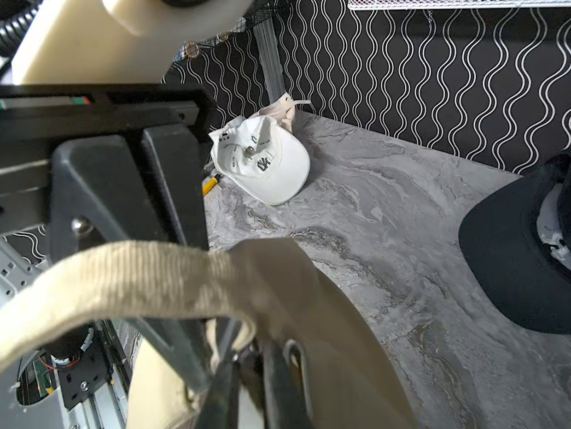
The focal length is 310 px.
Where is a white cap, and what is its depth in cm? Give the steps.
Location: (260, 155)
Edges: (225, 126), (298, 191)
Size in the image = sqrt((298 - 225)^2 + (191 - 126)^2) = 98 px
Actual size ≈ 24.0 cm
Depth = focal length * actual size / size in the image = 310 * 24.0 / 98 = 75.9 cm
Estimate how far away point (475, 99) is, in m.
0.59
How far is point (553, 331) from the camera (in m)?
0.38
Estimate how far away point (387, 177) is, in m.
0.66
